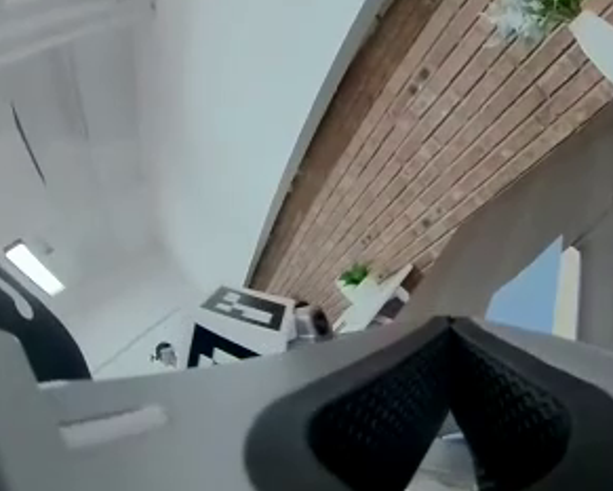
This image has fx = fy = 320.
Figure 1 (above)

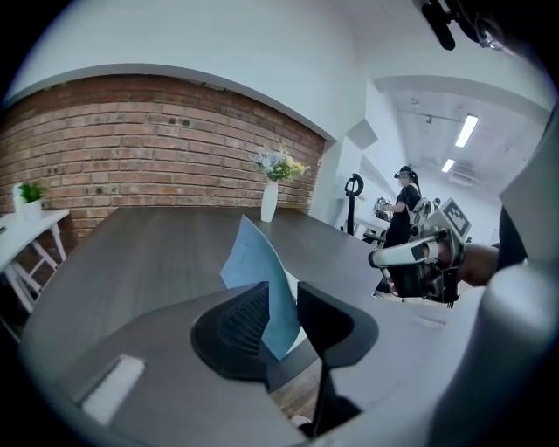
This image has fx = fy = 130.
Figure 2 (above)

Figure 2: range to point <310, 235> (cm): 62.1
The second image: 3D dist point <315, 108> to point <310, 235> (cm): 84.5
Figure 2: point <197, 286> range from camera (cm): 22.4
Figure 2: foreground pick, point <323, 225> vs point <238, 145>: point <238, 145>
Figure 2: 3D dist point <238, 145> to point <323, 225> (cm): 70.7
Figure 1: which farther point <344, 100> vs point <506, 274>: point <344, 100>
